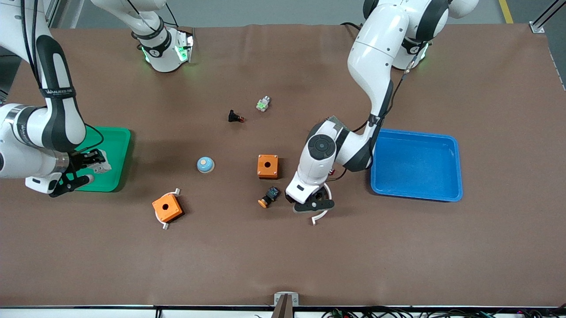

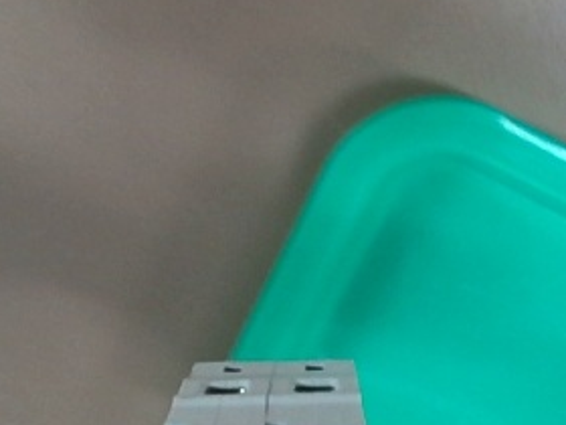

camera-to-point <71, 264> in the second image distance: 279 millimeters
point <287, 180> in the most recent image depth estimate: 255 millimeters
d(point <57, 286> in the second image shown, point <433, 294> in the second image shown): 133 millimeters
